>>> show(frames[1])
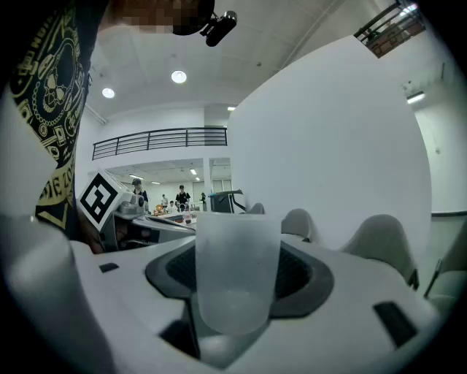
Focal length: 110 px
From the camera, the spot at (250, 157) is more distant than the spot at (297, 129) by 4 feet.
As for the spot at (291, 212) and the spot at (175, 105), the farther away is the spot at (175, 105).
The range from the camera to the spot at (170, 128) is 12 feet.
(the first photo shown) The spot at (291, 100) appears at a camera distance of 3 feet.
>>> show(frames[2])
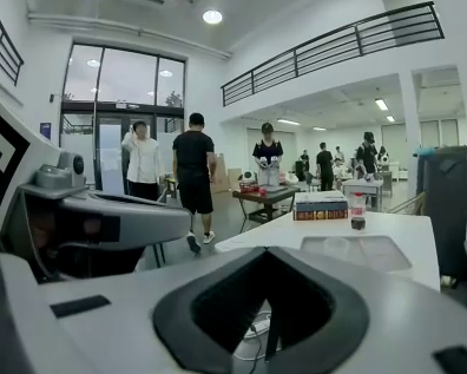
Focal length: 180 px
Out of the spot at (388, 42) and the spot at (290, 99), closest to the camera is the spot at (388, 42).
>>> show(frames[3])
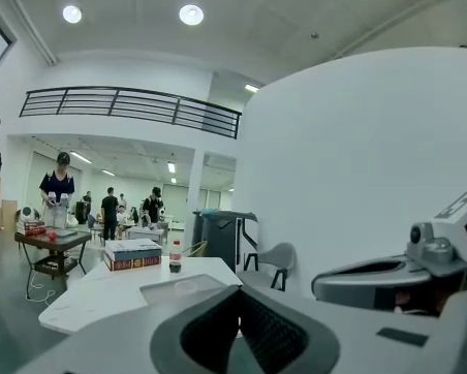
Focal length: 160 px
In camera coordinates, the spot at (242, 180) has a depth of 10 feet.
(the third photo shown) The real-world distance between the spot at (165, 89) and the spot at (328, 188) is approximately 14 feet.
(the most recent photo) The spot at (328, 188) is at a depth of 4 feet.
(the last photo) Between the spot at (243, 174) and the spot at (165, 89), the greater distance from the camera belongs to the spot at (165, 89).
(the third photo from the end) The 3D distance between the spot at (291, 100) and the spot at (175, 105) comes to 16 feet.
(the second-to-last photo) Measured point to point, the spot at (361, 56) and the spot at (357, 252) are 12 feet apart.
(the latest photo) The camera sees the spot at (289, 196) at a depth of 6 feet.
